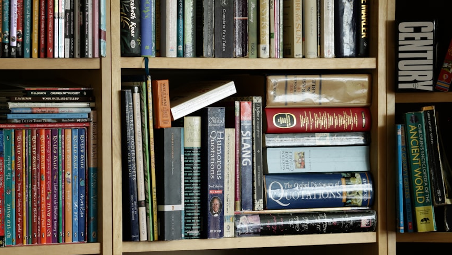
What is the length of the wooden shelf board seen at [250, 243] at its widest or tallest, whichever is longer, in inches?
Approx. 17.5 inches.
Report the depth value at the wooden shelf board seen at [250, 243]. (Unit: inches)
Approx. 68.8 inches.
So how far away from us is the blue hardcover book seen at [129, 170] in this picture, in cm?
Approx. 168.8 centimetres.
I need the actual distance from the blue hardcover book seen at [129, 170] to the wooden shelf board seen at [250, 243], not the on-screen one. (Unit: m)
Approx. 0.250 metres.
